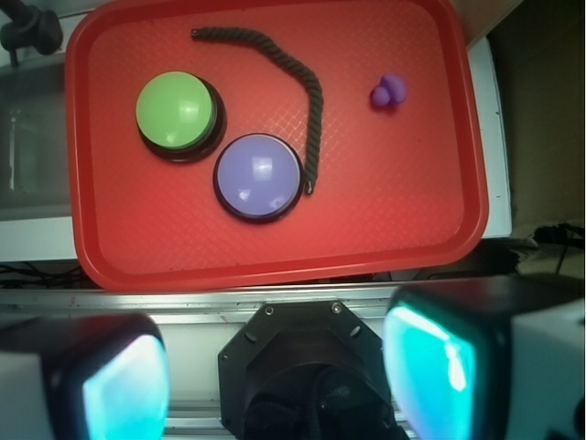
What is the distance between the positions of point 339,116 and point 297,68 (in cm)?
6.5

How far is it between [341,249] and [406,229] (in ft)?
0.228

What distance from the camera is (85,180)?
298 mm

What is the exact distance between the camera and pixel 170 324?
287mm

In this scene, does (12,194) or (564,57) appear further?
(12,194)

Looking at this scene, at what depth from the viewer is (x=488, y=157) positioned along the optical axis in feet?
1.045

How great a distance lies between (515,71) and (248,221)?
0.329 meters

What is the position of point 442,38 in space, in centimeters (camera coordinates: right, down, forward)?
(17.6, -19.9, 30.4)

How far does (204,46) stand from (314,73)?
0.388 ft

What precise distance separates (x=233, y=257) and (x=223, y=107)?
0.149 m

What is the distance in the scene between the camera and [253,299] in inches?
11.11

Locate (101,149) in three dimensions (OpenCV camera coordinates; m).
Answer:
(-0.183, -0.077, 0.304)

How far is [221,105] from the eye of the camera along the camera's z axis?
294 mm

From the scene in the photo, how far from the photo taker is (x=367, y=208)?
30.4 cm

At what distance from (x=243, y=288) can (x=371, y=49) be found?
279 mm

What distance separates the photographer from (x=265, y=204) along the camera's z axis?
27.6 centimetres

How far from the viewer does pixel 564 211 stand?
0.261m

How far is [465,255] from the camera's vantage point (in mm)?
292

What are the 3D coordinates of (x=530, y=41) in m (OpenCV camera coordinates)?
(0.260, -0.188, 0.275)
